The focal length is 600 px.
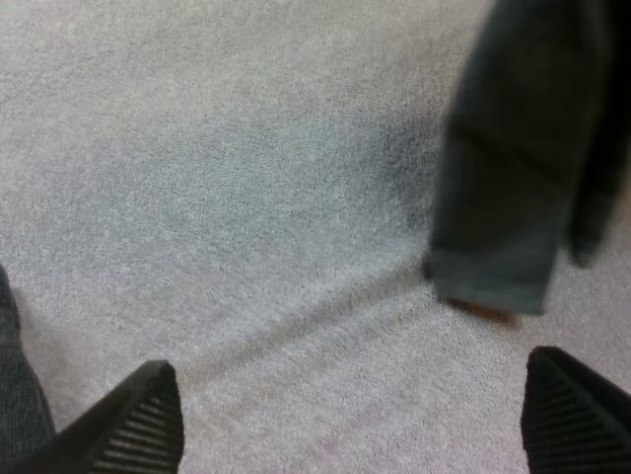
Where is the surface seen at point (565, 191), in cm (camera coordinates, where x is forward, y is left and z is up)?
(33.2, -13.0, 3.1)

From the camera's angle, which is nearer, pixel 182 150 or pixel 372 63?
pixel 182 150

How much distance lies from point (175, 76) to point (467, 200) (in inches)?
9.92

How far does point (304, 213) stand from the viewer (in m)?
0.429

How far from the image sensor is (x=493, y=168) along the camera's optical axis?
345 mm

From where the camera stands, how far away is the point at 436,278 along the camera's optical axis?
16.42 inches

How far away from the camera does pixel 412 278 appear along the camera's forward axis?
1.360ft

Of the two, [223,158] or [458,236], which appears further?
[223,158]

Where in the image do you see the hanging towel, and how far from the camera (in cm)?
(518, 178), 33.9 cm

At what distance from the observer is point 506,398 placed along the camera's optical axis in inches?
15.19

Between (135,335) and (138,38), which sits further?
(138,38)

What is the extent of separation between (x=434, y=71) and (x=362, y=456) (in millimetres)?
318

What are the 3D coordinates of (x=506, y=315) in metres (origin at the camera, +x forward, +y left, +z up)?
(0.412, -0.122, -0.046)

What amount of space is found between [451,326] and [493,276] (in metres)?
0.044

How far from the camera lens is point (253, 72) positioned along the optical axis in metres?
0.484

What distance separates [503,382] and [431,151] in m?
0.182

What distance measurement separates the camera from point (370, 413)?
371 millimetres

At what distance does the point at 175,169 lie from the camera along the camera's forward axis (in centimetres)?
43.4
